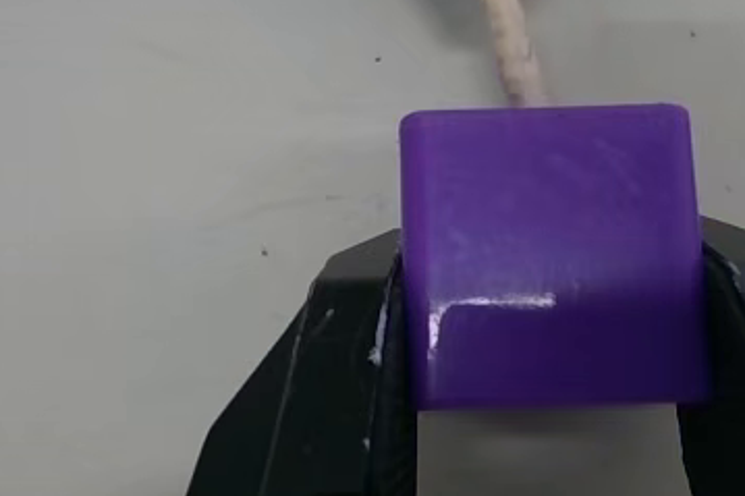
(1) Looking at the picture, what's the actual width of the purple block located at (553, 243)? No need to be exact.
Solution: 1 inch
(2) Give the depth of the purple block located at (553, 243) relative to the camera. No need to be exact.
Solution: 3 inches
